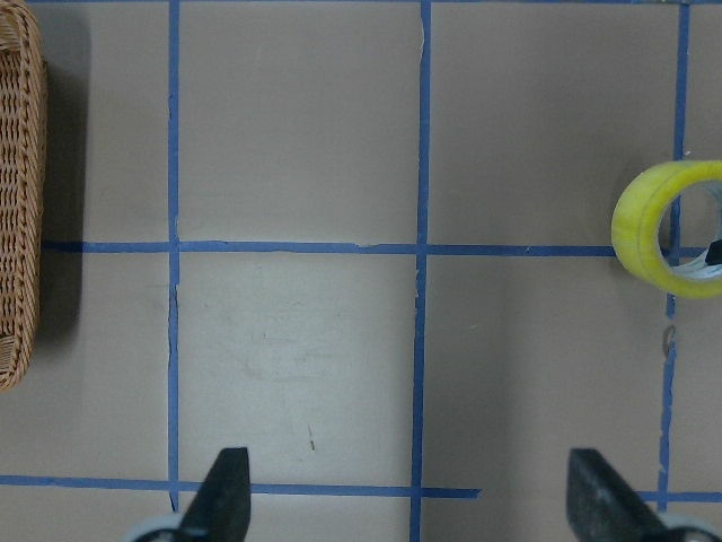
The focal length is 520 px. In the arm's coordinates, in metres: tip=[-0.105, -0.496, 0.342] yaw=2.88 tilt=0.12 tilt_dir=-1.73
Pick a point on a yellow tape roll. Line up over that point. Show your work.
Yellow tape roll: at (643, 203)
Where the gripper would land: (384, 333)
Error right in the picture ~ 0.224 m
Error up in the picture ~ 0.115 m
Picture right, in the arm's axes = (cos(yaw), sin(yaw)) = (cos(2.88), sin(2.88)) = (-0.966, 0.259)
Picture up, in the arm's axes = (-sin(yaw), cos(yaw)) = (-0.259, -0.966)
Move = error right * picture right + error up * picture up = 0.224 * (-0.966, 0.259) + 0.115 * (-0.259, -0.966) = (-0.246, -0.053) m
Goal = tip + move = (-0.105, -0.496) + (-0.246, -0.053) = (-0.351, -0.549) m
Distance to move = sqrt((-0.246)**2 + (-0.053)**2) = 0.252 m
Lined up before the move (within 0.02 m)? 0.252 >= 0.02, so no
